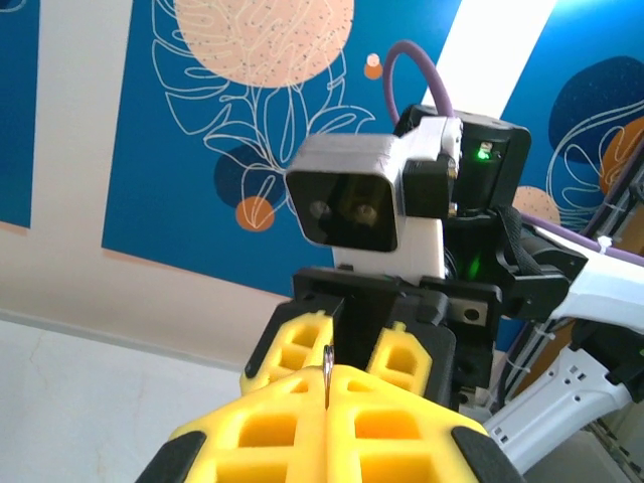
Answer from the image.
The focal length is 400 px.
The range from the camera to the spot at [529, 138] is 8.7 inches.
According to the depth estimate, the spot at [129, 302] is 27.4 inches from the camera.
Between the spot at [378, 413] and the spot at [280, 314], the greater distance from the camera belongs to the spot at [280, 314].
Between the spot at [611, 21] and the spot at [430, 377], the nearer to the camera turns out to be the spot at [430, 377].
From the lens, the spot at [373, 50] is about 21.7 inches away.
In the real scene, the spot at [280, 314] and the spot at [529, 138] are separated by 6.7 inches, point to point.
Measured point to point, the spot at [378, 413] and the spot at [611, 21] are 27.9 inches apart.
